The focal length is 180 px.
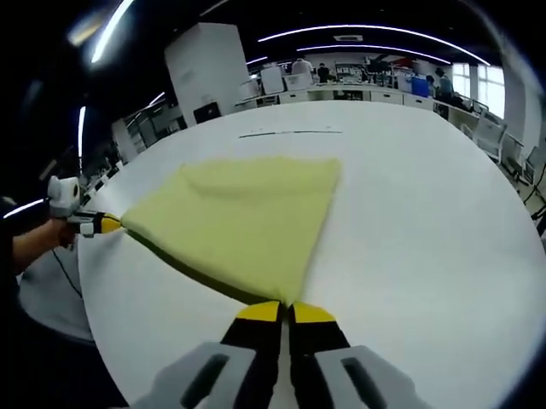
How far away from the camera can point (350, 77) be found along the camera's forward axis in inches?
159.02

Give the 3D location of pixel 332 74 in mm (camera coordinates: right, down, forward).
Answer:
(1586, -4541, 4195)

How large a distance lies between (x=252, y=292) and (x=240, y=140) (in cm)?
43.6

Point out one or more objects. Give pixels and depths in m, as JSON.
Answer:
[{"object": "garment", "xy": [247, 217], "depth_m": 0.187}, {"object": "white table", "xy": [427, 238], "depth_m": 0.127}]

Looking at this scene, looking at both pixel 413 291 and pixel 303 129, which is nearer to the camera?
pixel 413 291

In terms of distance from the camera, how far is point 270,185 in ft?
0.72

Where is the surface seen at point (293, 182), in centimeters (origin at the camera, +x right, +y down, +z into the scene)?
(1.4, -4.3, 21.6)

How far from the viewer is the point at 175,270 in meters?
0.16

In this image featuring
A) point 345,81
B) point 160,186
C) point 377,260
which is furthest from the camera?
point 345,81

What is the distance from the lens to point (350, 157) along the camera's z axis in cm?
26.1

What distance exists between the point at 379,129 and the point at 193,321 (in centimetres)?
49.4

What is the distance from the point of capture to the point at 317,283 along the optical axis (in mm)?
125

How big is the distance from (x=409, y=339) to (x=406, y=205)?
0.14m

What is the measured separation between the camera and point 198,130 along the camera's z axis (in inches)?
34.60

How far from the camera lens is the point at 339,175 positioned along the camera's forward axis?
223 mm

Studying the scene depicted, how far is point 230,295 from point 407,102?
2.36 metres

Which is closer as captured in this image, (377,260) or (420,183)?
(377,260)

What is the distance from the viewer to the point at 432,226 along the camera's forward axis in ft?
0.44
